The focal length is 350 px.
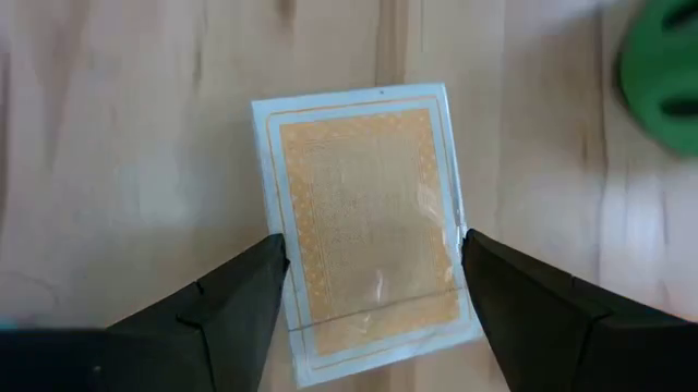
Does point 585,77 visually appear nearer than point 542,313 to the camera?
No

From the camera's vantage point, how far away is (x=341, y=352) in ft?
0.385

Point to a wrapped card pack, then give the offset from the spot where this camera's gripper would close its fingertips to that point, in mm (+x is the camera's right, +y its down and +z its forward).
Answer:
(365, 218), offset (-4, -10, 9)

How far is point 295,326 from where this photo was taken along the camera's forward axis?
0.375 feet

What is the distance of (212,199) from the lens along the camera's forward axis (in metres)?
0.126

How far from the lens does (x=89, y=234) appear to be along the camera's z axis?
0.117 metres

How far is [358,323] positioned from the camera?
118mm

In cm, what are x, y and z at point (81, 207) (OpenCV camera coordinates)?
(-8.8, 0.5, 11.7)

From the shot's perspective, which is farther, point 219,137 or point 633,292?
point 633,292

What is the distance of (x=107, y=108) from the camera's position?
11.9 cm

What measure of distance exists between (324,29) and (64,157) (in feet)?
0.330

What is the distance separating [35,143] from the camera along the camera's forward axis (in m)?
0.114

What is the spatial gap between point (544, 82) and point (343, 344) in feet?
0.461

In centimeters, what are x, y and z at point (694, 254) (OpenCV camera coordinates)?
(17.4, 3.0, 17.6)

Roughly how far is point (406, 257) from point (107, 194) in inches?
4.07

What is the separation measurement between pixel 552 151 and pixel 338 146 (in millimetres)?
104

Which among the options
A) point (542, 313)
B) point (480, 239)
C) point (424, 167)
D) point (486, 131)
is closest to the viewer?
point (542, 313)

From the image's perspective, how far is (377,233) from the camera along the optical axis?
11.9cm
